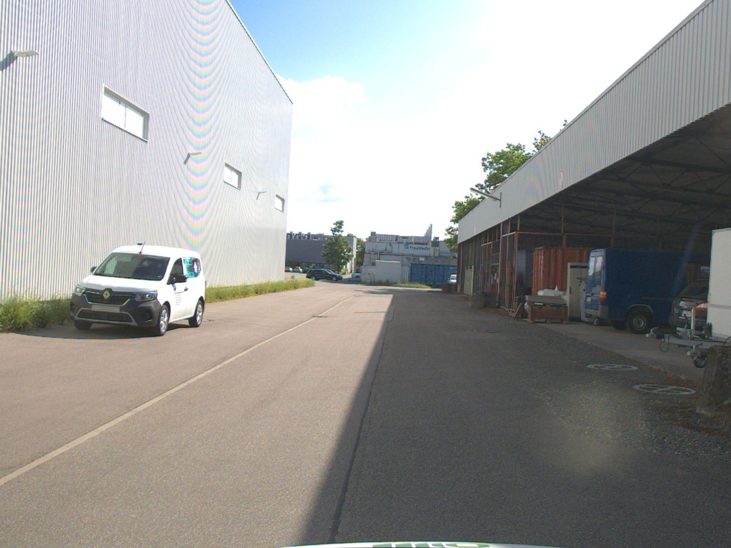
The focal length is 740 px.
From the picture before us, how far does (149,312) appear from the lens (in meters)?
15.0

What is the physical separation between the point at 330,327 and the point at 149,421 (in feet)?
42.3

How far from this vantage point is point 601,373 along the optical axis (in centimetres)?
1172

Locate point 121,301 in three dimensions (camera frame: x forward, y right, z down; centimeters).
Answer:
(1492, -487, 53)

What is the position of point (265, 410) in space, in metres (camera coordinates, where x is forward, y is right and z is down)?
(8.18, -1.10, 1.44)

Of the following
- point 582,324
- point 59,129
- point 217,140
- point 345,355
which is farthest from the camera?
point 217,140

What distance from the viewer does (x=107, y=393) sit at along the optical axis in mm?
9174

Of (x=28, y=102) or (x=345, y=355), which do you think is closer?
(x=345, y=355)

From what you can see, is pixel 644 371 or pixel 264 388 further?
pixel 644 371

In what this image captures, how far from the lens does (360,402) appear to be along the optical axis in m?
8.81

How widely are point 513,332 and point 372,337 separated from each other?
14.4 feet

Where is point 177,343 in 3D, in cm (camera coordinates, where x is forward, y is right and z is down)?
(1457, -367, 130)

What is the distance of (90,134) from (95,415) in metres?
16.8

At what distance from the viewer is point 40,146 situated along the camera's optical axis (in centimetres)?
1982

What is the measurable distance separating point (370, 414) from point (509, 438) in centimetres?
170

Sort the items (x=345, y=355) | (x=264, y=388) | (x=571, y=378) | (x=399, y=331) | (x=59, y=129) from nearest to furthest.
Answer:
(x=264, y=388) → (x=571, y=378) → (x=345, y=355) → (x=399, y=331) → (x=59, y=129)

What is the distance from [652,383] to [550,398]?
2133 mm

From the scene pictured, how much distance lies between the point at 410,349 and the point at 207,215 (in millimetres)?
23872

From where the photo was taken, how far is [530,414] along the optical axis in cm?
809

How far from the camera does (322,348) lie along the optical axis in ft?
48.9

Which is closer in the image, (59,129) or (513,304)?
(59,129)

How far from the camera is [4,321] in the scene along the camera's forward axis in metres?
14.2

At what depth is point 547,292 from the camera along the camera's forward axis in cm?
2687
